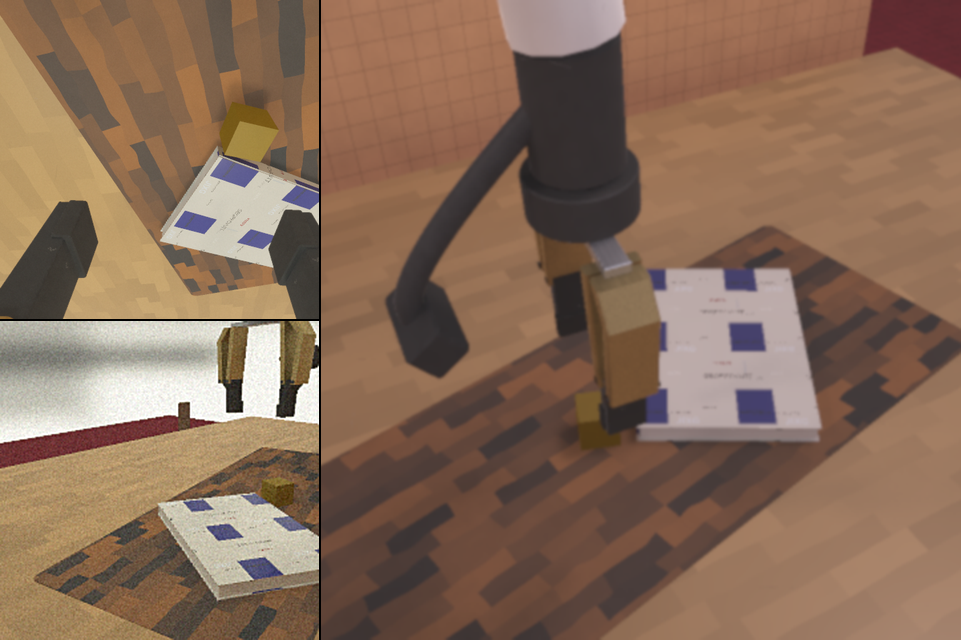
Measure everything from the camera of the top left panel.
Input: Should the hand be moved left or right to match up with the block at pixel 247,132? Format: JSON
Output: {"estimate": "right"}
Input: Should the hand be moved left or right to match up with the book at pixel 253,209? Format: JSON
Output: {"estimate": "right"}
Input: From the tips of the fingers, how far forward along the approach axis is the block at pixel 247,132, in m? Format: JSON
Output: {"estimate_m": 0.080}
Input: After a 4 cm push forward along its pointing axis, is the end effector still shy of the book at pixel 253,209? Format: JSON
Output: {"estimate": true}
